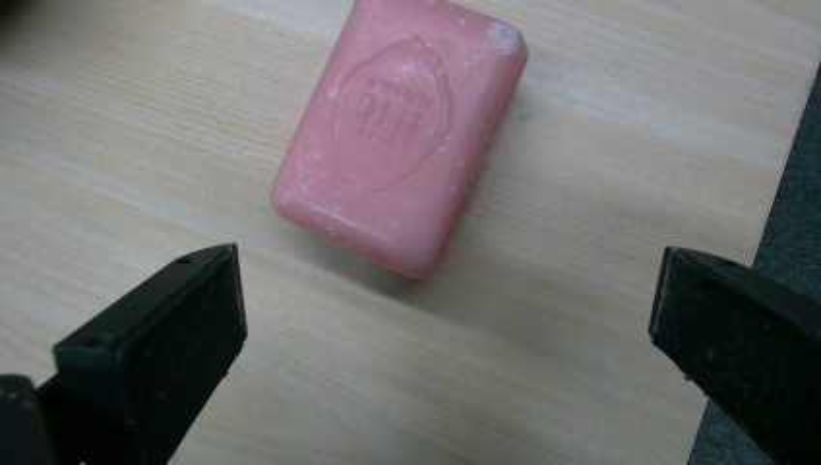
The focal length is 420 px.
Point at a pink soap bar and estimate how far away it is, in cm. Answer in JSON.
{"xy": [384, 159], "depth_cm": 11.5}
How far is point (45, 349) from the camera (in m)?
0.156
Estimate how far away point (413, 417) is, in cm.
13.8
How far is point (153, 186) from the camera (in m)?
0.155
